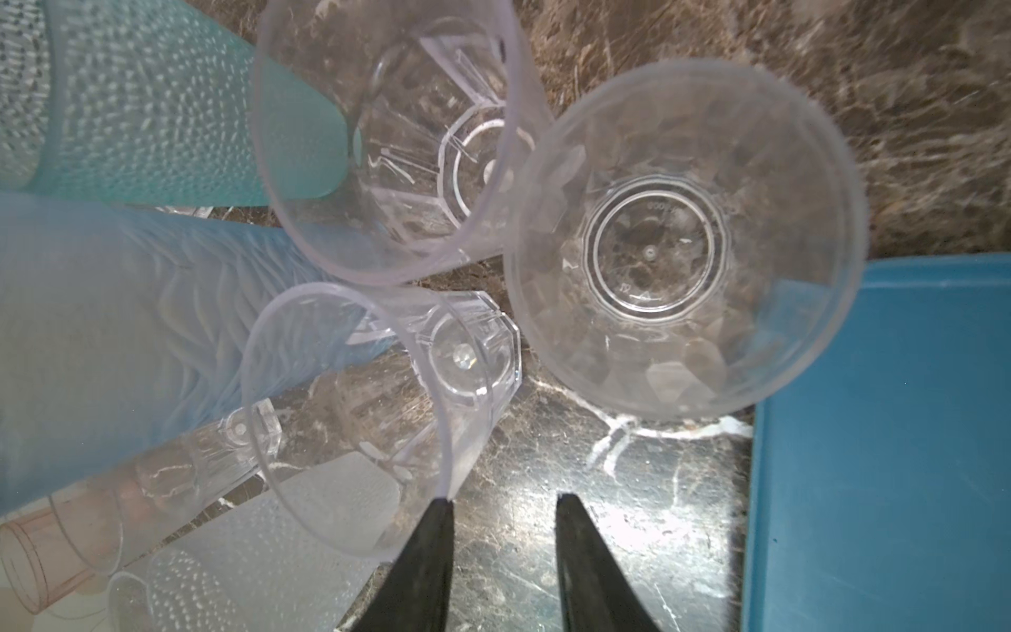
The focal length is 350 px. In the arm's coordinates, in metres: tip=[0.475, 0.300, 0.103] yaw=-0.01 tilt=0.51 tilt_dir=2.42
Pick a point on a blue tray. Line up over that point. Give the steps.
Blue tray: at (879, 521)
Where the gripper would land: (574, 402)
Gap right in the picture ≈ 0.114 m
Gap up in the picture ≈ -0.024 m
Picture right, in the arm's axes = (cos(yaw), sin(yaw)) = (cos(-0.01), sin(-0.01)) = (1.000, -0.010)
Picture up, in the arm's axes = (-sin(yaw), cos(yaw)) = (0.010, 1.000)
Move = gap right × picture right + gap up × picture up = 0.114 × (1.000, -0.010) + (-0.024) × (0.010, 1.000) = (0.114, -0.025) m
Target = tip + move = (0.475, 0.300) + (0.114, -0.025) = (0.589, 0.275) m
Distance to move = √(0.114² + (-0.025)²) = 0.117 m
Lined up before moving (within 0.02 m)? 0.117 ≥ 0.02, so no
